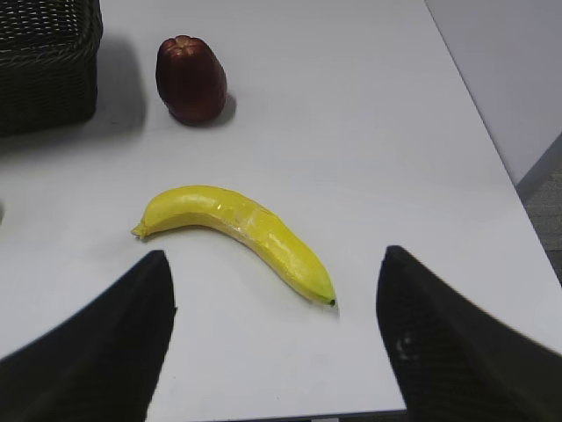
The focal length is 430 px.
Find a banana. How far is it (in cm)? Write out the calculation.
Position in the image: (223, 210)
Opposite edges: (150, 201), (322, 263)
Apparent span = √((322 − 150)² + (263 − 201)²) = 183 px
Actual span ≈ 15.2 cm
Depth = focal length × actual span ÷ apparent span = 430 × 15.2 ÷ 183 = 35.7 cm
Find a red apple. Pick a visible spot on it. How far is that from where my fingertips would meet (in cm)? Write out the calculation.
Where the fingertips would meet: at (278, 285), depth ≈ 12.1 cm
Red apple: at (190, 74), depth ≈ 40.3 cm
Forward = object depth − fingertip depth = 40.3 − 12.1 = 28.2 cm
Right of the fingertips ≈ -8.5 cm
Down from the fingertips ≈ -13.8 cm
Distance = √(forward² + right² + down²) = √(28.2² + (-8.5)² + (-13.8)²) = 32.5 cm
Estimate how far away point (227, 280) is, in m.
0.351
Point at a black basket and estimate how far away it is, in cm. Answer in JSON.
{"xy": [49, 37], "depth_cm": 50.0}
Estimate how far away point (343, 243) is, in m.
0.374
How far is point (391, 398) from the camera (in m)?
0.303
